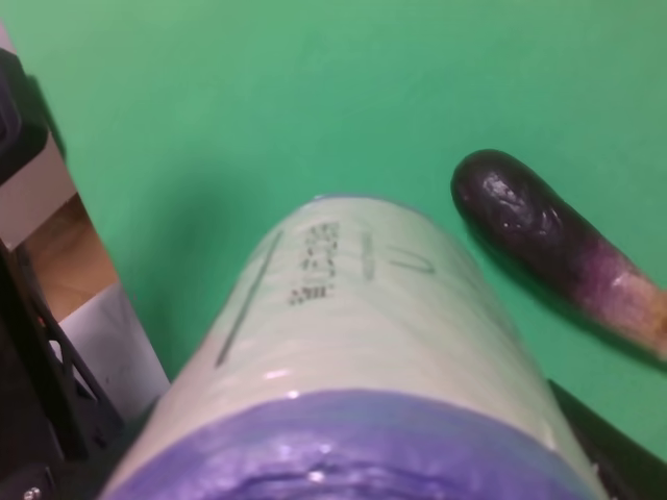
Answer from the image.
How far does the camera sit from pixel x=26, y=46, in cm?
about 51.2 centimeters
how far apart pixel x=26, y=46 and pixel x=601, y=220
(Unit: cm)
about 44.9 centimeters
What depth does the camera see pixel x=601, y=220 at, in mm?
about 348 millimeters
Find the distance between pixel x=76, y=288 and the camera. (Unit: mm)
about 1336 millimeters
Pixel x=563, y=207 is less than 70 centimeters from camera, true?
yes
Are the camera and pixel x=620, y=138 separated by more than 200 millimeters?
yes
